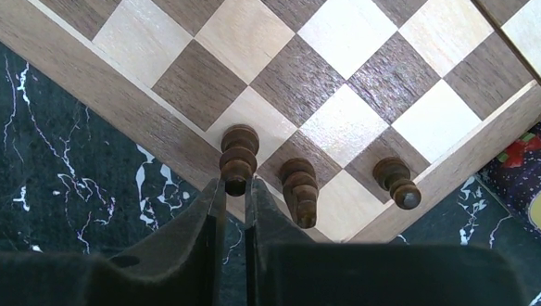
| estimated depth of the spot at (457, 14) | 16.6 cm |
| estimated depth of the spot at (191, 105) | 17.7 cm |
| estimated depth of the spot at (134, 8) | 15.8 cm |
